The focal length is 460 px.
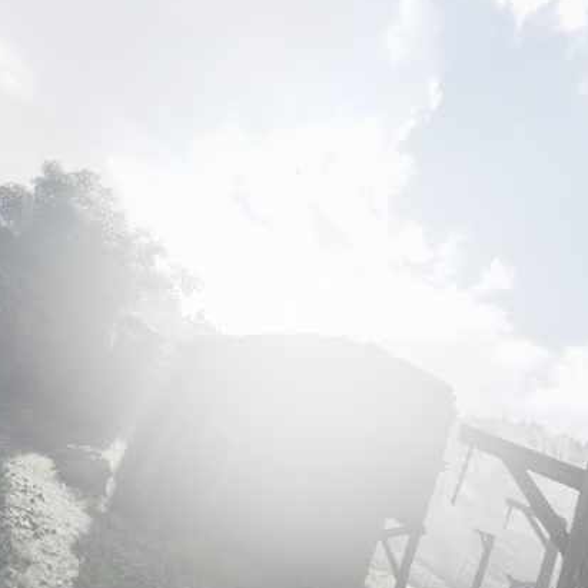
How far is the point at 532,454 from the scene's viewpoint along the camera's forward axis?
4760 mm

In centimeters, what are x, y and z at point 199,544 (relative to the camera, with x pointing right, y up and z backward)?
(-319, -858, -1591)

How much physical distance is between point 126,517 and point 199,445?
27.2ft

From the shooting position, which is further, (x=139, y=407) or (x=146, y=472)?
(x=139, y=407)

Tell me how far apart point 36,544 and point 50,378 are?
17.1m

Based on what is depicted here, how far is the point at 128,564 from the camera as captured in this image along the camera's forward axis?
13.1m

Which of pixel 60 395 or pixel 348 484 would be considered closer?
pixel 348 484

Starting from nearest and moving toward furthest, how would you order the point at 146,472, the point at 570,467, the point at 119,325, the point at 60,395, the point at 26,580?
the point at 570,467, the point at 26,580, the point at 146,472, the point at 119,325, the point at 60,395

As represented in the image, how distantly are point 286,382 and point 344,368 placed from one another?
8.37ft

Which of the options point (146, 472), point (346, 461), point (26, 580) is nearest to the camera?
point (26, 580)

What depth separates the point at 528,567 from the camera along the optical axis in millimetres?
61079

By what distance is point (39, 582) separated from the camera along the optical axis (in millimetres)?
10297

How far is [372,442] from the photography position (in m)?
20.2

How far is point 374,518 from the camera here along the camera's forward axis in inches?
777

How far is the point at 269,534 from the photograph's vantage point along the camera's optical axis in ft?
59.3

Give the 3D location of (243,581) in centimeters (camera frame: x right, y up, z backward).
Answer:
(-165, -974, -1569)

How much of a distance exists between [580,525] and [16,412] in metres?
23.5

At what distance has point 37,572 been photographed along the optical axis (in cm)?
1057

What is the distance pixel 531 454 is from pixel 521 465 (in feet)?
0.53

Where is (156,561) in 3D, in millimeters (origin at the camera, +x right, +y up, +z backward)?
(-4160, -8179, -14244)

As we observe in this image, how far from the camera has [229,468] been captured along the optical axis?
18.0m

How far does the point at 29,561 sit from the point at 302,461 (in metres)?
10.1

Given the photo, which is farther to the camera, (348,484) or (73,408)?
(73,408)
